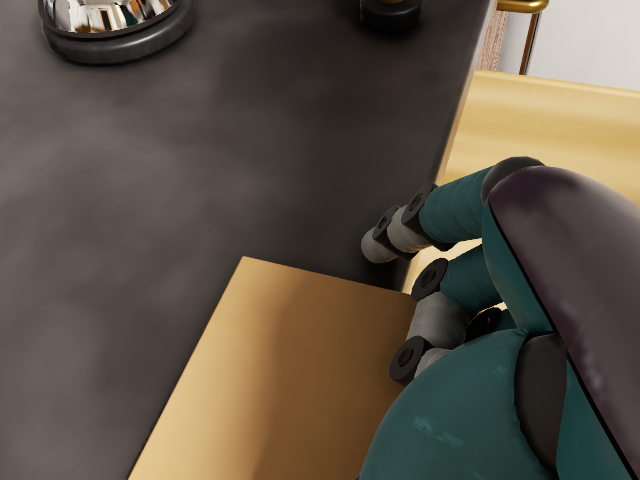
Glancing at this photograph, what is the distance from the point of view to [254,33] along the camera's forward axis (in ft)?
1.103

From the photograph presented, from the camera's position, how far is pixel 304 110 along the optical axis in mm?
291

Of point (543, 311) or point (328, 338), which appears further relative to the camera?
point (328, 338)

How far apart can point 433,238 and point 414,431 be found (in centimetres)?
8.4

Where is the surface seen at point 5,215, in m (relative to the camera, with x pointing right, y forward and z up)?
(-0.134, 0.259, 0.010)

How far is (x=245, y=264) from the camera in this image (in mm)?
227

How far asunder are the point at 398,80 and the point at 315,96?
4.2 cm

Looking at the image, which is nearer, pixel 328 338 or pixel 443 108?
pixel 328 338

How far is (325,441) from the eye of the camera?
18.3 cm

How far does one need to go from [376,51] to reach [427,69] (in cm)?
3.0

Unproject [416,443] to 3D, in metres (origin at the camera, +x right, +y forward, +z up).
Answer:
(0.016, 0.101, -0.034)

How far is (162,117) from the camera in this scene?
294 millimetres

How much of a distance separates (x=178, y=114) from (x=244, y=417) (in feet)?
0.536

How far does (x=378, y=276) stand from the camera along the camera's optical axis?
226 millimetres

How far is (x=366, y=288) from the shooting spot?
8.54 inches

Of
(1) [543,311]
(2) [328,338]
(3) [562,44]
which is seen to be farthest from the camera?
(3) [562,44]

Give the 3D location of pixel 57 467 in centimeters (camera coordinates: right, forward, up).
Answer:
(-8.1, 18.8, -7.0)

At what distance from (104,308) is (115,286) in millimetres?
10

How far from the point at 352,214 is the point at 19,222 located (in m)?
0.140

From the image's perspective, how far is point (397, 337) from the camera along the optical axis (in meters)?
0.204

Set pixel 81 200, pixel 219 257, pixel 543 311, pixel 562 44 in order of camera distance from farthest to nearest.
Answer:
pixel 562 44 → pixel 81 200 → pixel 219 257 → pixel 543 311

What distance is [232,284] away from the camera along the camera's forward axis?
8.74 inches

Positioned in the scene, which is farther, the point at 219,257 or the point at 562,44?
the point at 562,44
